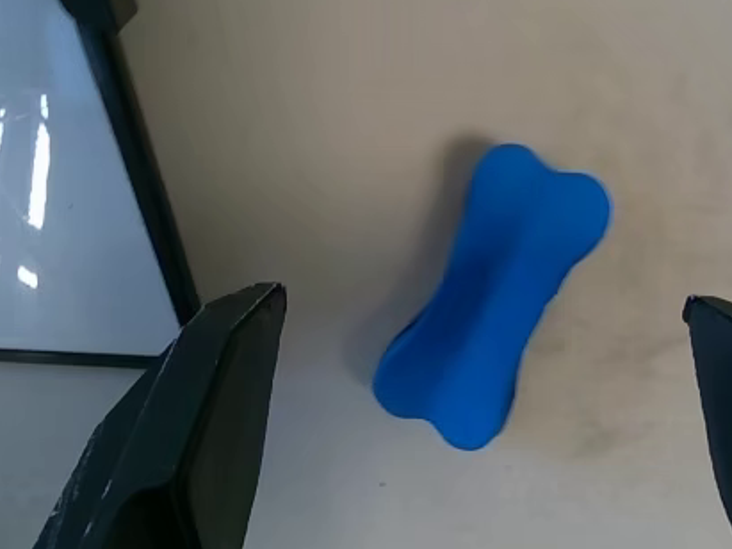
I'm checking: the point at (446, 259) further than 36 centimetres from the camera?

No

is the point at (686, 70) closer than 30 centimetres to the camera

Yes

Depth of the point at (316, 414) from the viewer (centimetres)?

19.2 centimetres

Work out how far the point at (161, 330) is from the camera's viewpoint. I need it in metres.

0.193 metres

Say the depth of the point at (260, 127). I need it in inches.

7.1 inches

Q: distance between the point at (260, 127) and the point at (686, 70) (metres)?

0.107 metres

